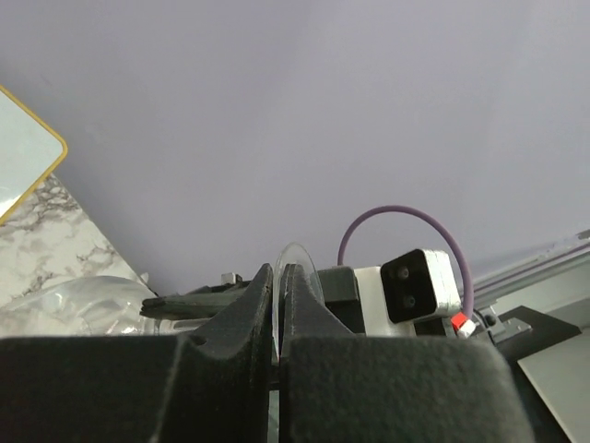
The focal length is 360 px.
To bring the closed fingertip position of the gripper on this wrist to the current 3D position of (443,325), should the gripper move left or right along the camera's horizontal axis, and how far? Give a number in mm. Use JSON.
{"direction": "right", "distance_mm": 94}

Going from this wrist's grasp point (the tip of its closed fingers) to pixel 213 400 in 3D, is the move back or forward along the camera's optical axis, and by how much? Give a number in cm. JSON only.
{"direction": "back", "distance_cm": 10.4}

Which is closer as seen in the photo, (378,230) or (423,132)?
(423,132)

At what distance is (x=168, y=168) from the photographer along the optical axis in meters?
0.705

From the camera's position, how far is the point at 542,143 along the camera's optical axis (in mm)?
638

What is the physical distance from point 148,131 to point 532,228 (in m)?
0.767

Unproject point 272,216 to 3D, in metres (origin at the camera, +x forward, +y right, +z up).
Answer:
(0.734, -0.053, 0.020)

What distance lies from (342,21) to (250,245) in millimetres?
448

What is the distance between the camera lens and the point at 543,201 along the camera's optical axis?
0.683 m

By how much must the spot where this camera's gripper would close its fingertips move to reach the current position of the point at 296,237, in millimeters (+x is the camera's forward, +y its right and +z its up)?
(602, 3, -5)

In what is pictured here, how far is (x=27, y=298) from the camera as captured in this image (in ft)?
1.705

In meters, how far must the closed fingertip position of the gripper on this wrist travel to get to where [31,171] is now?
0.512

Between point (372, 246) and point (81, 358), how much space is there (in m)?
0.734

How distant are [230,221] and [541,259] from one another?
2.096 feet

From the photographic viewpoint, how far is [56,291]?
559 millimetres

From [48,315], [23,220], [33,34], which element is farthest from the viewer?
[33,34]

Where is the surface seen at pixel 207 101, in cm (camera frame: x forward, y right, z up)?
(64.8, -16.3, 22.4)

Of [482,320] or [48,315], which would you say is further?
[482,320]

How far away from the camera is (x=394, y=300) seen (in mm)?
243

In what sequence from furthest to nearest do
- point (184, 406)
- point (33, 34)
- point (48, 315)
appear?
point (33, 34) > point (48, 315) > point (184, 406)

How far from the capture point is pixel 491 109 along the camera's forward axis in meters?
0.619

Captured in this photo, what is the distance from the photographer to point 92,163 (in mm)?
708

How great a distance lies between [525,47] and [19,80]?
876mm

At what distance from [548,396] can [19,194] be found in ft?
10.707

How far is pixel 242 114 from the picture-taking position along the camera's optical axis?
0.653 metres

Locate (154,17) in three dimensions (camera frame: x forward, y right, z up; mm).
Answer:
(596, -240, 347)
